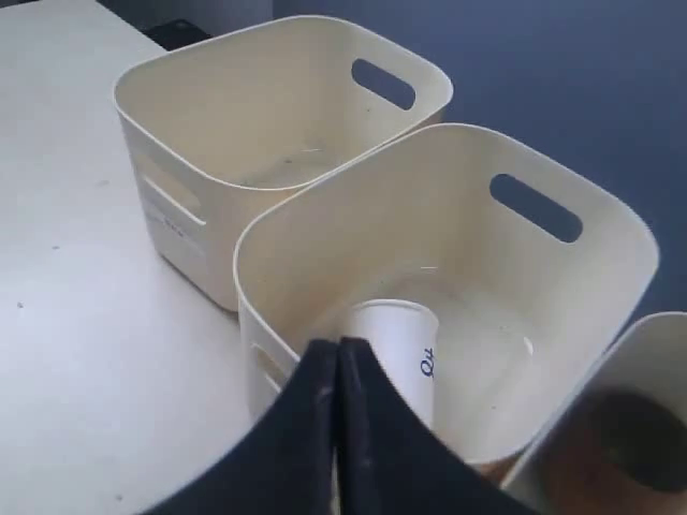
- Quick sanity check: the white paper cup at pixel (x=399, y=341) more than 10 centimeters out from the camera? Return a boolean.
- true
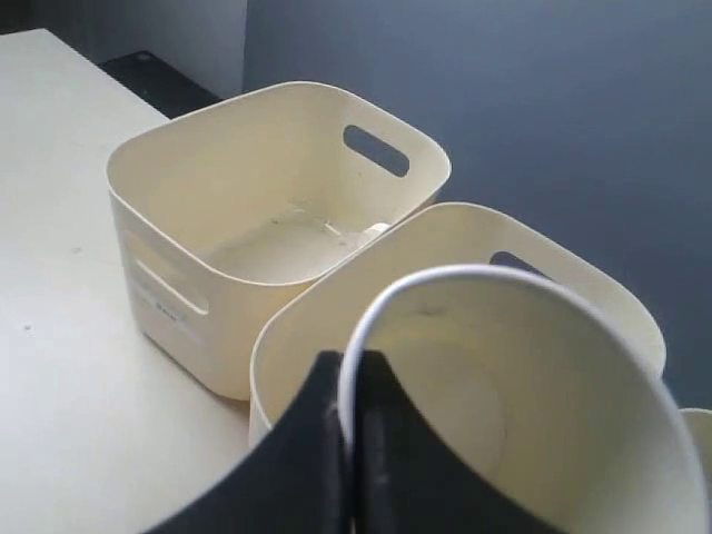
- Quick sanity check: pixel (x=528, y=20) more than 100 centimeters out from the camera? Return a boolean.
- false
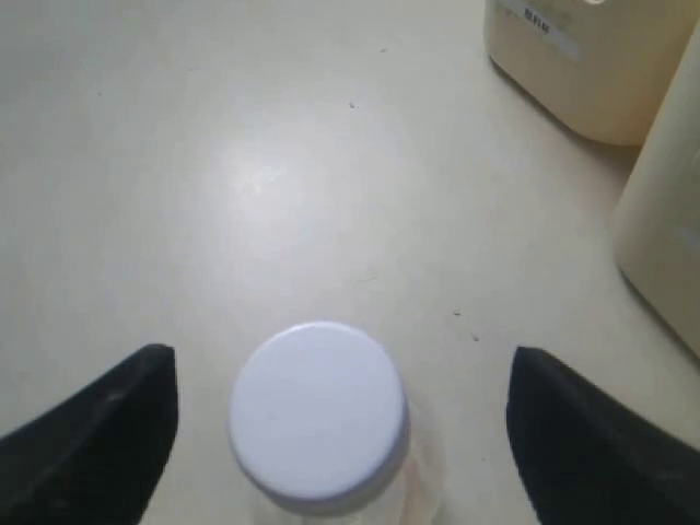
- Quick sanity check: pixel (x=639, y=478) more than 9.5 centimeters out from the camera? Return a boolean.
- false
